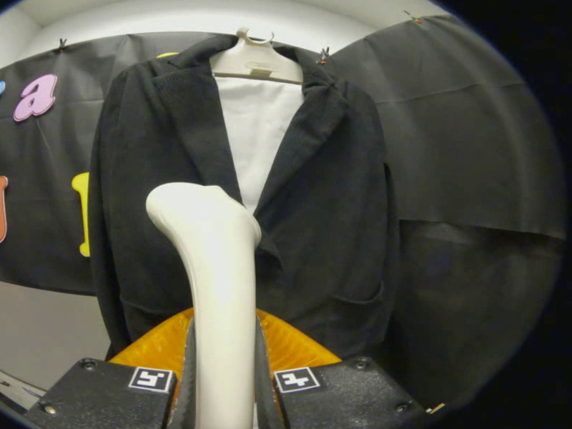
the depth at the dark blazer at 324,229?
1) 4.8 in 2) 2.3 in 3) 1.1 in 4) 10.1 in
4
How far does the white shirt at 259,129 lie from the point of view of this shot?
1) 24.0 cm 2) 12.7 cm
1
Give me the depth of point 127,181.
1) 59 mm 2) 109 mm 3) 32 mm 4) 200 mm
4
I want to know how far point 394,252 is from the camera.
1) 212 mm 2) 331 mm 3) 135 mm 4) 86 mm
2
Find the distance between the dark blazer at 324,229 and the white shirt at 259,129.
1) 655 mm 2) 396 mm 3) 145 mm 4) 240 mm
3
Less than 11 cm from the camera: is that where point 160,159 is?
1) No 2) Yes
1
